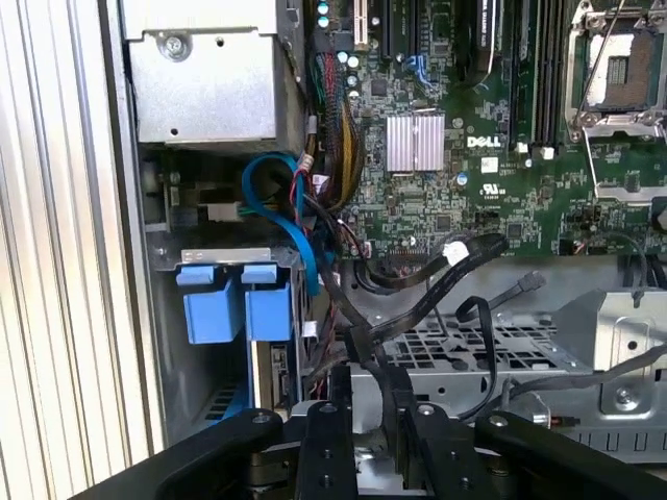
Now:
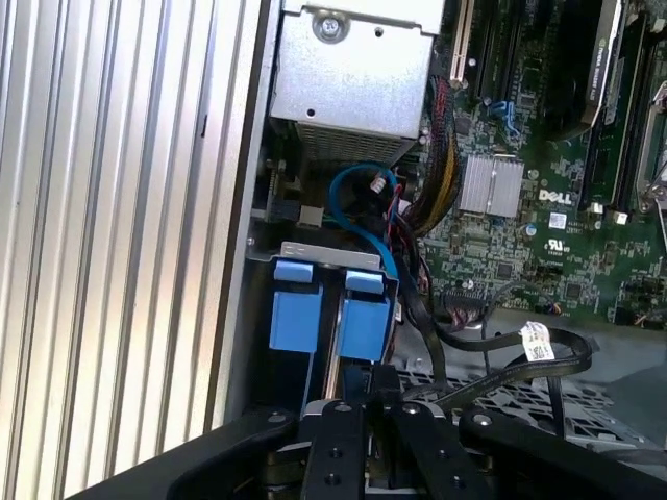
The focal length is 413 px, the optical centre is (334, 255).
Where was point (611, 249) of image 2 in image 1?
[546, 184]
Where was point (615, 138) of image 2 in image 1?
[529, 73]
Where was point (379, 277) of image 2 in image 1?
[273, 267]
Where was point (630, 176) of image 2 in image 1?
[555, 108]
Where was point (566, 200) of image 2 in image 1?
[495, 143]
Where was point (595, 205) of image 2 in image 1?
[520, 145]
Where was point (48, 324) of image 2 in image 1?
[43, 337]
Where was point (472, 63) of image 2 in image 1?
[376, 21]
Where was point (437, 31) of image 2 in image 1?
[274, 30]
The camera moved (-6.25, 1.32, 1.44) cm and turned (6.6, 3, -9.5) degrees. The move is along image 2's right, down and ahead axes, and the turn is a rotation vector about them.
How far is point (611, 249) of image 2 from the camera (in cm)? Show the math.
Match in image 1: (546, 184)
Lens distortion: small
Without the rotation = (546, 184) rotated by (-6.6, -3, 9.5) degrees = (522, 266)
Shift in x = 522 - 611 = -89 px
Pixels from centre = 522 - 334 = 188 px
Depth = (focal length * move right - pixels from centre * move ahead) / shift = (413 * (-6.25) - 188 * 1.44) / (-89) = (-2581.25 - 270.72) / (-89) = -2851.97 / (-89) = 32.0 cm
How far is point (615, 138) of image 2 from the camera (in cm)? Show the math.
Match in image 1: (529, 73)
Lens distortion: small
Without the rotation = (529, 73) rotated by (-6.6, -3, 9.5) degrees = (518, 161)
Shift in x = 518 - 615 = -97 px
Pixels from centre = 518 - 334 = 184 px
Depth = (focal length * move right - pixels from centre * move ahead) / shift = (413 * (-6.25) - 184 * 1.44) / (-97) = (-2581.25 - 264.96) / (-97) = -2846.21 / (-97) = 29.3 cm
